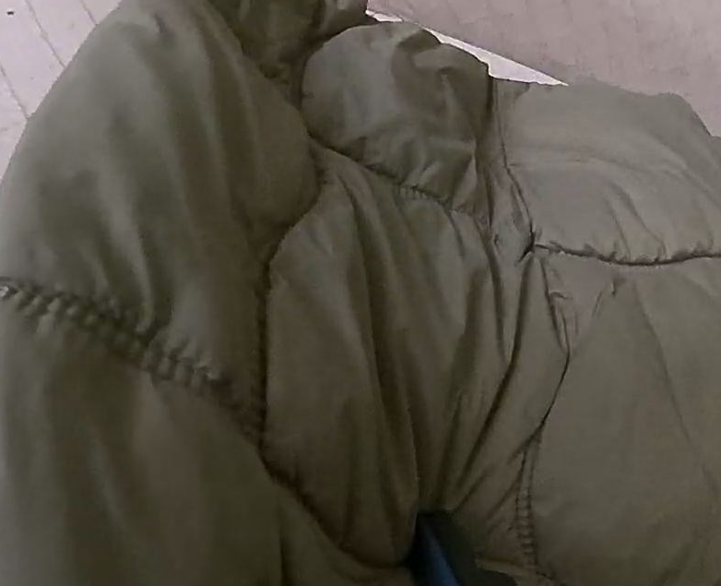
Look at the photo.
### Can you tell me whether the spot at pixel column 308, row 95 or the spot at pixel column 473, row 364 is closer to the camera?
the spot at pixel column 473, row 364

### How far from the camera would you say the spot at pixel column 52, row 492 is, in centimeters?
6.0 cm

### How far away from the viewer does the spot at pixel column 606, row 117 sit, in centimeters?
18.1 cm

